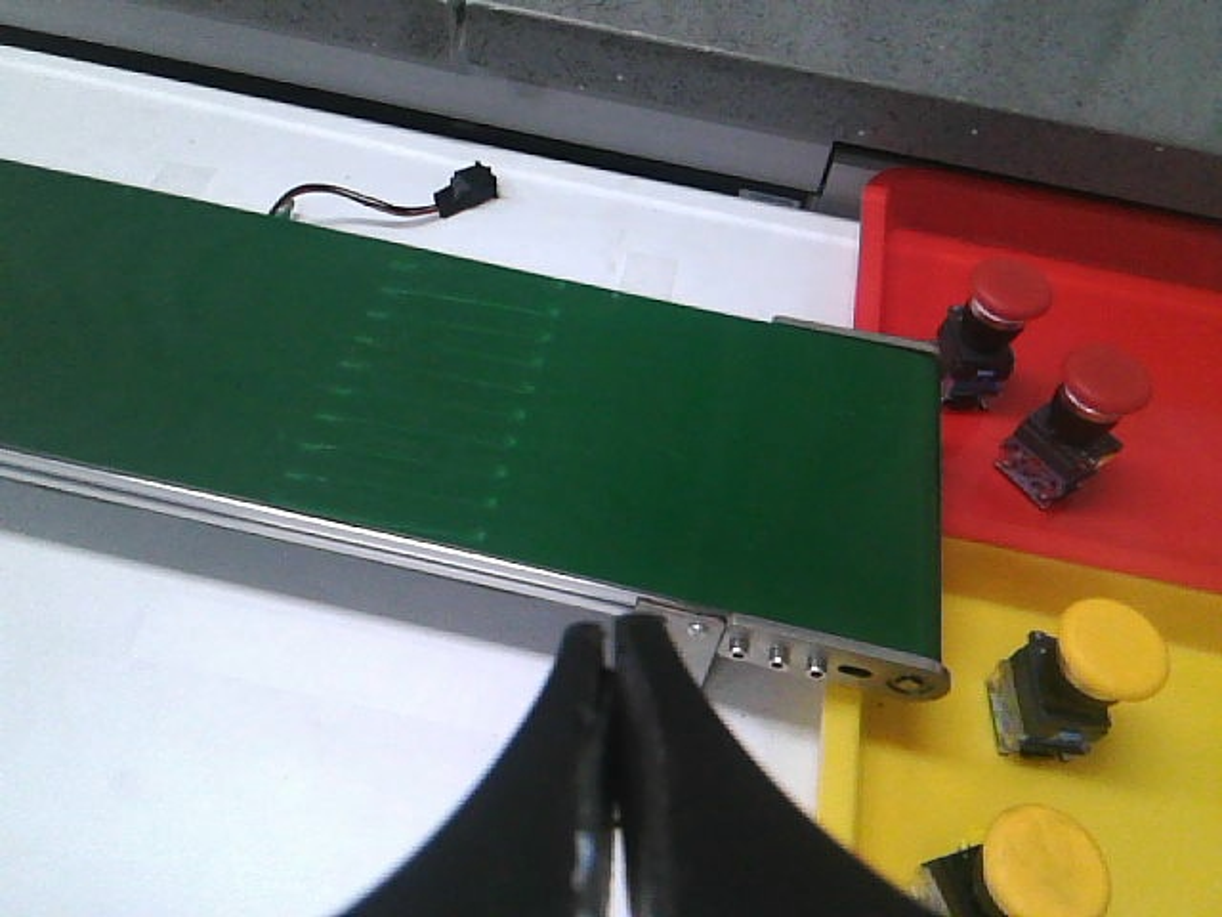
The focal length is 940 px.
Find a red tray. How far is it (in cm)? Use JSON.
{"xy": [1135, 276], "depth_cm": 56.2}
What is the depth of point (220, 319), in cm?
40.2
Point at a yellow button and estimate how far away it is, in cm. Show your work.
Pixel: (1045, 870)
Edge pixels: (984, 860), (1102, 860)
Size in the image = 1102 - 984 = 118 px
Real size ≈ 3.6 cm
Distance = focal length × real size / size in the image = 940 × 3.6 / 118 = 28.7 cm
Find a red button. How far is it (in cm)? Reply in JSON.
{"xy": [1104, 381], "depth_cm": 40.6}
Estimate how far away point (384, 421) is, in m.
0.377
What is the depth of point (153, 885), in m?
0.336
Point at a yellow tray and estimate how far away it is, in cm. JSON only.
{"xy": [913, 784], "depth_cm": 37.6}
